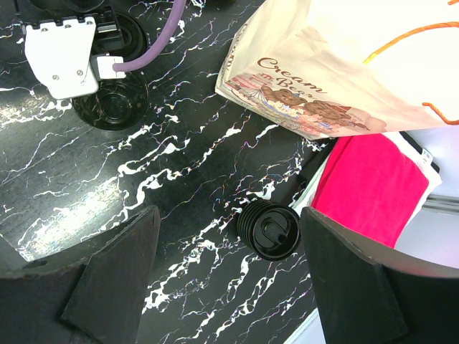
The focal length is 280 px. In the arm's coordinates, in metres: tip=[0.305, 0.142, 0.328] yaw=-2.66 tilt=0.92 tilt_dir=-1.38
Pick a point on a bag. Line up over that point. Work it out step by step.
Bag: at (327, 68)
Going straight down, the gripper lands at: (159, 186)
Offset right in the image ~ 0.131 m
Offset up in the image ~ 0.121 m
Image right, in the arm's axes = (cos(yaw), sin(yaw)) = (cos(-2.66), sin(-2.66)) = (-0.886, -0.463)
Image up, in the arm's axes = (-sin(yaw), cos(yaw)) = (0.463, -0.886)
Move = offset right * image right + offset up * image up = 0.131 * (-0.886, -0.463) + 0.121 * (0.463, -0.886) = (-0.060, -0.168) m
New position = tip + move = (0.305, 0.142) + (-0.060, -0.168) = (0.245, -0.026) m
Length of the move = sqrt((-0.060)**2 + (-0.168)**2) = 0.178 m
Lined up already (within 0.02 m)? 0.178 >= 0.02, so no
